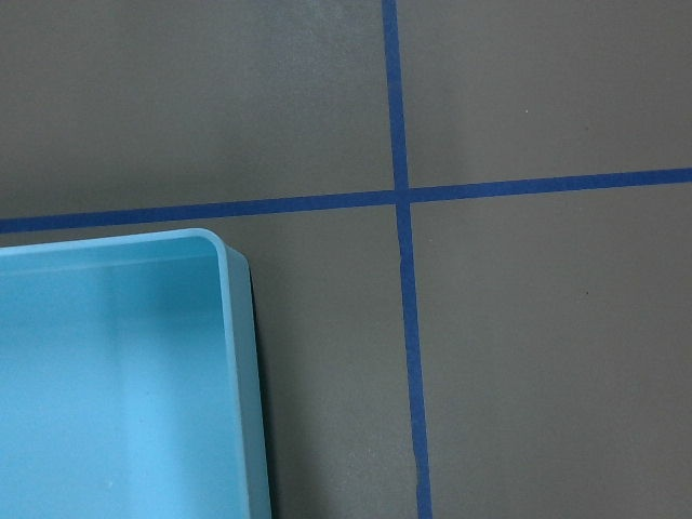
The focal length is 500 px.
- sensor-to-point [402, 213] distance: 35.8 cm
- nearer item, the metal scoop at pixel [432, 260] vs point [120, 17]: not in the image
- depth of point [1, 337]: 35.7 cm
